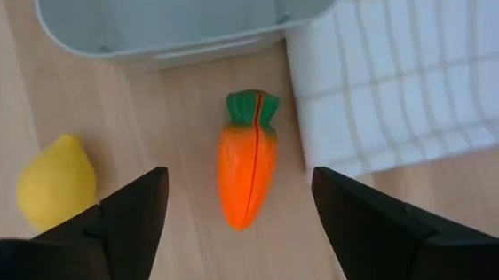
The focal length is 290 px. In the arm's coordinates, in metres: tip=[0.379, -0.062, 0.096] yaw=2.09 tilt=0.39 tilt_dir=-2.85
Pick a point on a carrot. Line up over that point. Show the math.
Carrot: at (247, 146)
Spot straight below the gripper: (224, 167)
Offset right in the picture ≈ 0.014 m
Offset up in the picture ≈ 0.013 m
Picture right, in the arm's axes = (cos(yaw), sin(yaw)) = (cos(2.09), sin(2.09)) = (-0.496, 0.868)
Picture up, in the arm's axes = (-sin(yaw), cos(yaw)) = (-0.868, -0.496)
Move = offset right × picture right + offset up × picture up = 0.014 × (-0.496, 0.868) + 0.013 × (-0.868, -0.496) = (-0.018, 0.006) m
New position = tip + move = (0.379, -0.062) + (-0.018, 0.006) = (0.361, -0.056) m
Distance to move = √((-0.018)² + 0.006²) = 0.019 m
Lined up before moving (within 0.02 m)? 0.019 < 0.02, so yes
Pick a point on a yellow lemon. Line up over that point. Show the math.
Yellow lemon: at (56, 192)
Spot straight below the gripper: (224, 167)
Offset right in the picture ≈ -0.096 m
Offset up in the picture ≈ -0.013 m
Picture right, in the arm's axes = (cos(yaw), sin(yaw)) = (cos(2.09), sin(2.09)) = (-0.496, 0.868)
Picture up, in the arm's axes = (-sin(yaw), cos(yaw)) = (-0.868, -0.496)
Move = offset right × picture right + offset up × picture up = -0.096 × (-0.496, 0.868) + (-0.013) × (-0.868, -0.496) = (0.059, -0.077) m
New position = tip + move = (0.379, -0.062) + (0.059, -0.077) = (0.438, -0.139) m
Distance to move = √(0.059² + (-0.077)²) = 0.097 m
Lined up before moving (within 0.02 m)? 0.097 ≥ 0.02, so no
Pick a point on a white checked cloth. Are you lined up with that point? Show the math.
White checked cloth: at (395, 57)
Spot straight below the gripper: (224, 167)
Offset right in the picture ≈ 0.126 m
Offset up in the picture ≈ 0.075 m
Picture right, in the arm's axes = (cos(yaw), sin(yaw)) = (cos(2.09), sin(2.09)) = (-0.496, 0.868)
Picture up, in the arm's axes = (-sin(yaw), cos(yaw)) = (-0.868, -0.496)
Move = offset right × picture right + offset up × picture up = 0.126 × (-0.496, 0.868) + 0.075 × (-0.868, -0.496) = (-0.128, 0.072) m
New position = tip + move = (0.379, -0.062) + (-0.128, 0.072) = (0.251, 0.010) m
Distance to move = √((-0.128)² + 0.072²) = 0.147 m
Lined up (within 0.02 m)? 0.147 ≥ 0.02, so no
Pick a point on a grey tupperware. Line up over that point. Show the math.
Grey tupperware: at (174, 17)
Spot straight below the gripper: (224, 167)
Offset right in the picture ≈ -0.031 m
Offset up in the picture ≈ 0.102 m
Picture right, in the arm's axes = (cos(yaw), sin(yaw)) = (cos(2.09), sin(2.09)) = (-0.496, 0.868)
Picture up, in the arm's axes = (-sin(yaw), cos(yaw)) = (-0.868, -0.496)
Move = offset right × picture right + offset up × picture up = -0.031 × (-0.496, 0.868) + 0.102 × (-0.868, -0.496) = (-0.073, -0.077) m
New position = tip + move = (0.379, -0.062) + (-0.073, -0.077) = (0.306, -0.139) m
Distance to move = √((-0.073)² + (-0.077)²) = 0.106 m
Lined up before moving (within 0.02 m)? 0.106 ≥ 0.02, so no
